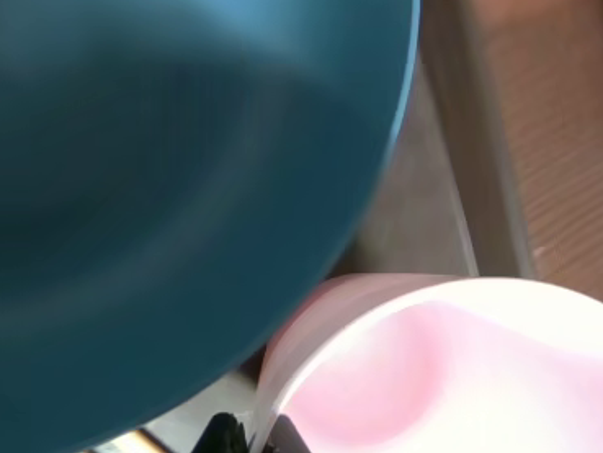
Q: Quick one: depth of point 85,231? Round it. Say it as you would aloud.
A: Five inches
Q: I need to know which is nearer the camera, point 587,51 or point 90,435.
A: Point 90,435
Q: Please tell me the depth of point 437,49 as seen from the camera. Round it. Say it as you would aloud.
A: Eight inches
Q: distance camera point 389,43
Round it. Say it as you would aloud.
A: Five inches
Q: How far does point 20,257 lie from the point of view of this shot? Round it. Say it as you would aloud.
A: Five inches
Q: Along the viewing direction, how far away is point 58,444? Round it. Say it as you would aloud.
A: Three inches
